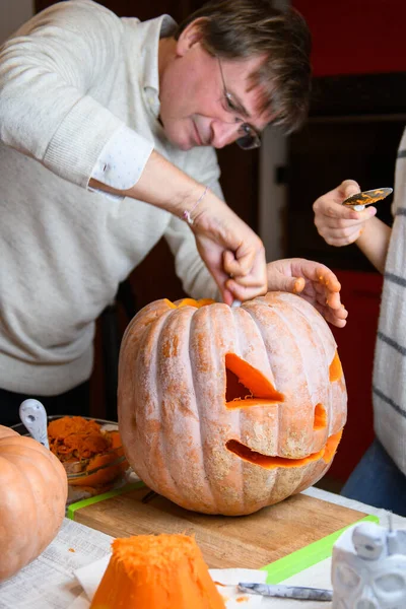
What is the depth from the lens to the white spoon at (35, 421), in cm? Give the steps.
Opposite edges: (27, 398), (48, 449)
Actual size across the view ≈ 7.4 cm
Size in the image = √((48 - 27)² + (449 - 398)²) = 55 px
Focal length ≈ 730 px
Distance from the camera = focal length · actual size / size in the image = 730 · 7.4 / 55 = 98.2 cm
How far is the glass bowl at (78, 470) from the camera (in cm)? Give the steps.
Opposite edges: (13, 426), (127, 479)
Actual size across the view ≈ 19.2 cm
Size in the image = √((127 - 13)² + (479 - 426)²) = 126 px
Distance from the camera = focal length · actual size / size in the image = 730 · 19.2 / 126 = 111.2 cm
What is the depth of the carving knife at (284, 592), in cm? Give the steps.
Opposite edges: (237, 587), (332, 596)
Actual size across the view ≈ 10.4 cm
Size in the image = √((332 - 237)² + (596 - 587)²) = 95 px
Distance from the camera = focal length · actual size / size in the image = 730 · 10.4 / 95 = 79.9 cm
